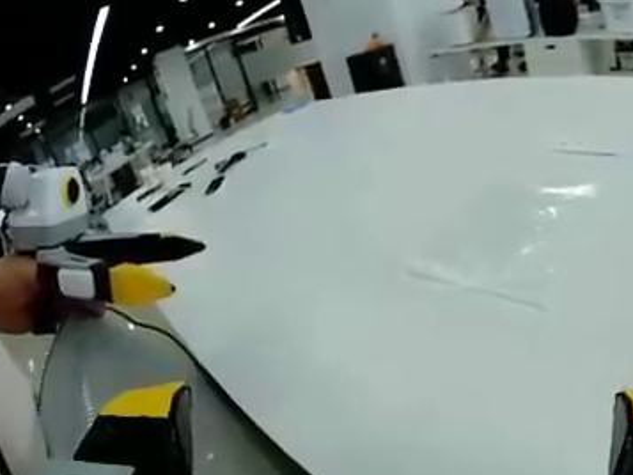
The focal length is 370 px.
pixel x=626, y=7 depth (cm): 137.7
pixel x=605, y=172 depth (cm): 40.4
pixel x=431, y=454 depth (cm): 22.1
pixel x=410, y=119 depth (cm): 95.1
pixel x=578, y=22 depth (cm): 184.7
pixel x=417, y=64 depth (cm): 282.4
